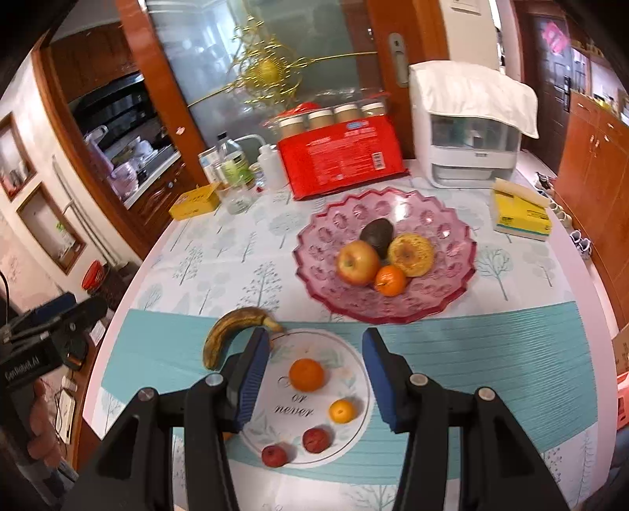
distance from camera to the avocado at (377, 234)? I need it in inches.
roughly 14.6 in

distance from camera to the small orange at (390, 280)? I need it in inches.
roughly 12.8 in

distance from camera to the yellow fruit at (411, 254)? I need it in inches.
roughly 12.9 in

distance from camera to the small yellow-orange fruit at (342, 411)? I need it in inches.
roughly 9.3 in

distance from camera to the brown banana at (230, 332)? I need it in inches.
roughly 14.2 in

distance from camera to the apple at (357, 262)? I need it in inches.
roughly 12.9 in

